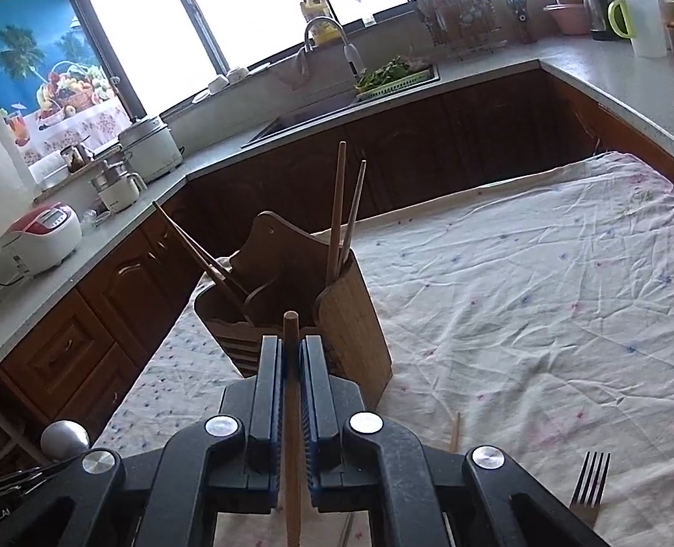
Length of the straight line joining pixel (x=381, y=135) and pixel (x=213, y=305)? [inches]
Somewhere around 42.6 inches.
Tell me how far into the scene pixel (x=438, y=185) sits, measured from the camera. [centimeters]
Close to 136.0 centimeters.
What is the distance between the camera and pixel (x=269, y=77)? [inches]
It's about 69.2 inches away.
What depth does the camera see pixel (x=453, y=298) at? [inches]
I'd say 17.2 inches.
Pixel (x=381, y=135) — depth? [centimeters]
Estimated at 129.4 centimeters.
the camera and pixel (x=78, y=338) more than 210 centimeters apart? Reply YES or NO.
NO
